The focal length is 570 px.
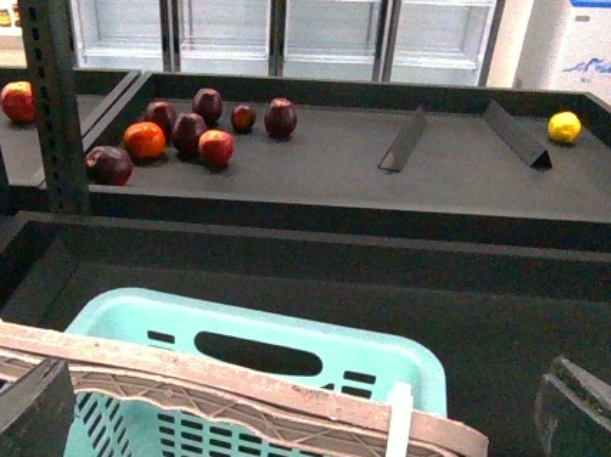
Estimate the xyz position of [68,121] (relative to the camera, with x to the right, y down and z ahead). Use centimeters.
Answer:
(-32.4, -14.8, 76.1)

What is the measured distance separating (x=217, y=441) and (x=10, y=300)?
0.333 meters

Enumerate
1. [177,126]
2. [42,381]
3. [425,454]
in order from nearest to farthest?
[42,381] < [425,454] < [177,126]

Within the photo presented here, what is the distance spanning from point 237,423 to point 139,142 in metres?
0.958

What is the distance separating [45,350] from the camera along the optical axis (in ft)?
0.846

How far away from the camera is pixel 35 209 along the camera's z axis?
0.867 meters

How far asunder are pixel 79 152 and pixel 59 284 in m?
0.196

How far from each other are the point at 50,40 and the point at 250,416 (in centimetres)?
62.0

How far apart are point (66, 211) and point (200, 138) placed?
393 mm

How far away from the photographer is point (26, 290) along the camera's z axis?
26.98 inches

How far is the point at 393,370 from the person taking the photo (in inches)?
16.95

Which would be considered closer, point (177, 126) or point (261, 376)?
point (261, 376)

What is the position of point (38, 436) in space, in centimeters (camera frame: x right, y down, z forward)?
(-4.0, 3.1, 8.0)

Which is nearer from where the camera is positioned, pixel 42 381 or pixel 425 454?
pixel 42 381

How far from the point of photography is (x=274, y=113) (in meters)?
1.262

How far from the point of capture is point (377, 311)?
2.462 ft

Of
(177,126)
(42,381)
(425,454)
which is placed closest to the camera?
(42,381)

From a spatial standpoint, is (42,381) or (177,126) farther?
(177,126)

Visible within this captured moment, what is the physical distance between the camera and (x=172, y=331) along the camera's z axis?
460mm

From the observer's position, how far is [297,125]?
1.416 metres

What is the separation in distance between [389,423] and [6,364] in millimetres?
183

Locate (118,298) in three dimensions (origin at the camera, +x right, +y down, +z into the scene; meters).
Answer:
(-0.149, 0.056, 0.443)

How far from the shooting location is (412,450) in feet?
0.759
